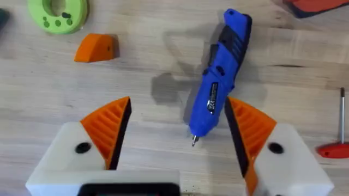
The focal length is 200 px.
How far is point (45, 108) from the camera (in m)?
0.369
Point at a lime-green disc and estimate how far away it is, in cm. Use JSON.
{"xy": [57, 12], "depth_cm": 32.7}
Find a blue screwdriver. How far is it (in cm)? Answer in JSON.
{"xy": [218, 92], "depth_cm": 30.5}
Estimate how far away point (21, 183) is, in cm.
41.0
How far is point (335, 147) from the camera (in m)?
0.349
